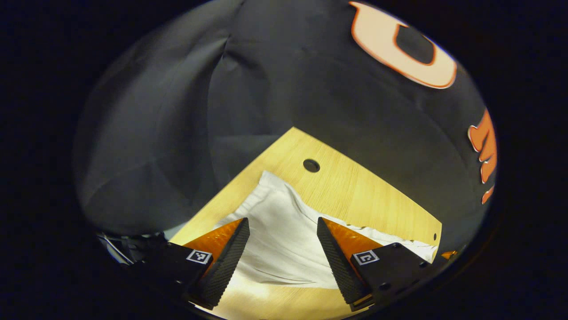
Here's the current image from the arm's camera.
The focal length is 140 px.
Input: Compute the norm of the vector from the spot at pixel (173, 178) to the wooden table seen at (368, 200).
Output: 0.751 m
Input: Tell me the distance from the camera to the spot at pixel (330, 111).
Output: 0.408 m
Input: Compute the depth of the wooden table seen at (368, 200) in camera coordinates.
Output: 0.408 m
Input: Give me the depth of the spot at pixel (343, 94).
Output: 0.334 m
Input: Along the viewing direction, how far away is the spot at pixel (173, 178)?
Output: 0.457 m
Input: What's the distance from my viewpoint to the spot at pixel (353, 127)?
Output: 0.404 m
